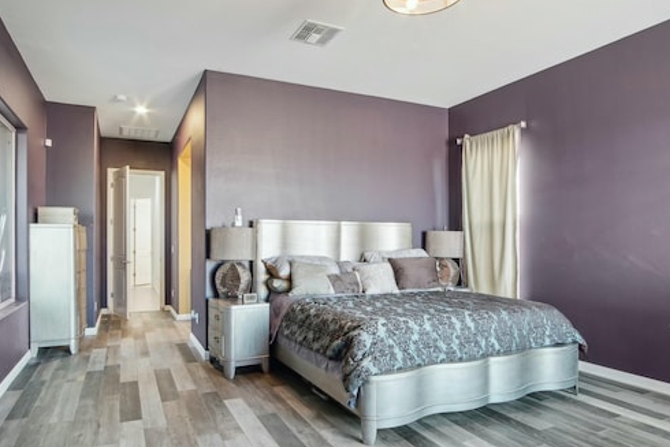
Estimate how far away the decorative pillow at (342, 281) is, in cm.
418.0
